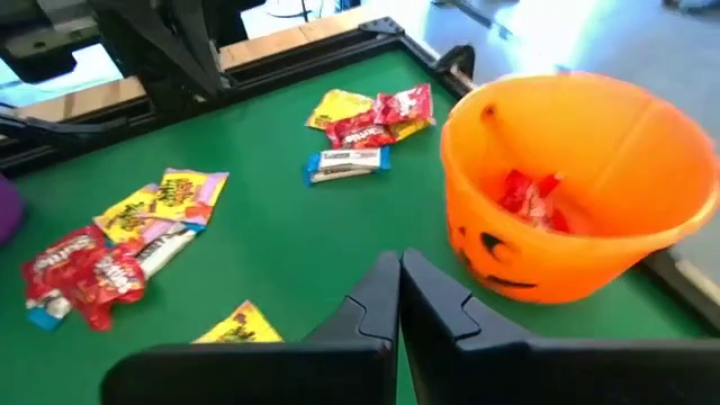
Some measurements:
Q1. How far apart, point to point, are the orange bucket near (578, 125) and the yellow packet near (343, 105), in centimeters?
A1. 29.9

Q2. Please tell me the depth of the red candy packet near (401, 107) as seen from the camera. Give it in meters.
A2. 0.468

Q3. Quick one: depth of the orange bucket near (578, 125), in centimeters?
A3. 32.5

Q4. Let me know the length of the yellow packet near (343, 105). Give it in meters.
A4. 0.081

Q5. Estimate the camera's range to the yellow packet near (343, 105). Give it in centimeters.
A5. 51.3

